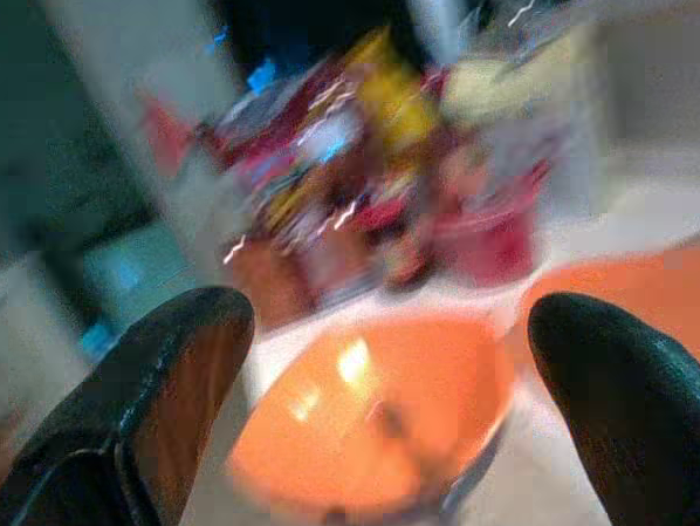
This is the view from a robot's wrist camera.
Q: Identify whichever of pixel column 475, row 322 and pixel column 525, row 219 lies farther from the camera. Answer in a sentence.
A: Seen from the camera, of pixel column 475, row 322 and pixel column 525, row 219 the further one is pixel column 525, row 219.
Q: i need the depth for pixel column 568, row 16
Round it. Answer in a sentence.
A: Pixel column 568, row 16 has a depth from the camera of 54cm.
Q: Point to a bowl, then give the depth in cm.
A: column 376, row 416, 38cm
